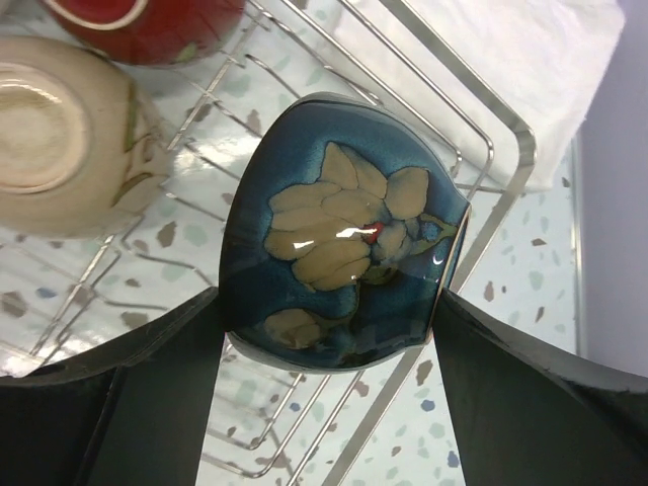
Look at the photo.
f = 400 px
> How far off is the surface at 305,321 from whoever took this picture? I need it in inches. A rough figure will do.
5
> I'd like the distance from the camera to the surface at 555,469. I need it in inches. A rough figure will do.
3
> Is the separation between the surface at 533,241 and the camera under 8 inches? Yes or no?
no
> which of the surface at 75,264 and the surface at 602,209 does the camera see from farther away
surface at 602,209
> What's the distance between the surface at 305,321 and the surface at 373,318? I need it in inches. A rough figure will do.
1
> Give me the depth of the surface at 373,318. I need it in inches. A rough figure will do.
5
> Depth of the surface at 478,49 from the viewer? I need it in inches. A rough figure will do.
13
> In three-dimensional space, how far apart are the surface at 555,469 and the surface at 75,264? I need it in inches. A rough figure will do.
12
